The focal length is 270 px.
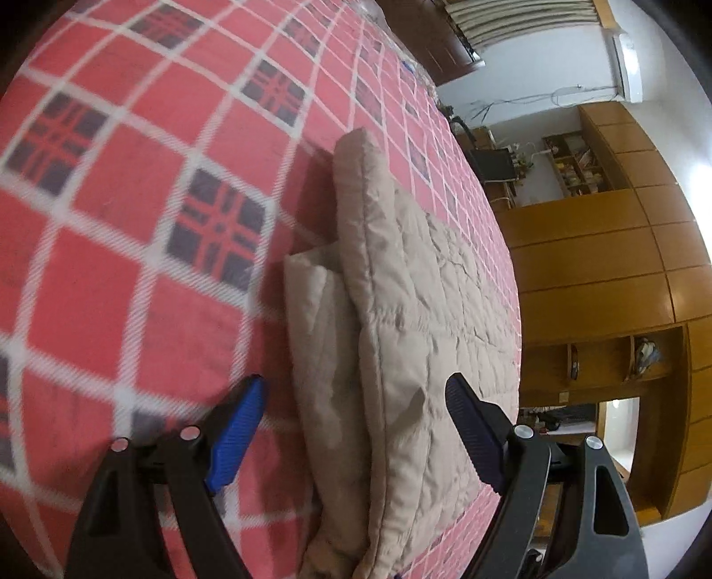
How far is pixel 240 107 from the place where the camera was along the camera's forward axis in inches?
4.19

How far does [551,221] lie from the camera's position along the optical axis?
1.607 metres

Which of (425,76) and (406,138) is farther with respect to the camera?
(425,76)

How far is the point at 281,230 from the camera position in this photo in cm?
12.3

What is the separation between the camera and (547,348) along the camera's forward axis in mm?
1531

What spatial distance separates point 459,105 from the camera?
2.124 metres

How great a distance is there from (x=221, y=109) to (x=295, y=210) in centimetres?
6.8

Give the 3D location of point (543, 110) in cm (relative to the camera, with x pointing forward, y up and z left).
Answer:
(183.4, 205.7, -200.6)

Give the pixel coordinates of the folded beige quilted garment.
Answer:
[401,312]

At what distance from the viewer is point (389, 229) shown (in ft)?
0.423

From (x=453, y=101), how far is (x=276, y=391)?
3075 mm

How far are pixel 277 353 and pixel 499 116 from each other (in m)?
3.248

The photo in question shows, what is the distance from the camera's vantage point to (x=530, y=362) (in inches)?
64.37

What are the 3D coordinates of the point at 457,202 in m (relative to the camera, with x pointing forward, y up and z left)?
(0.368, 0.151, -0.153)

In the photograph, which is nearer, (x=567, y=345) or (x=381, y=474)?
(x=381, y=474)

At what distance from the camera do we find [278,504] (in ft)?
0.324

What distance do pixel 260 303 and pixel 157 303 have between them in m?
0.044

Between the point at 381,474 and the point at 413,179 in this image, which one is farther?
the point at 413,179
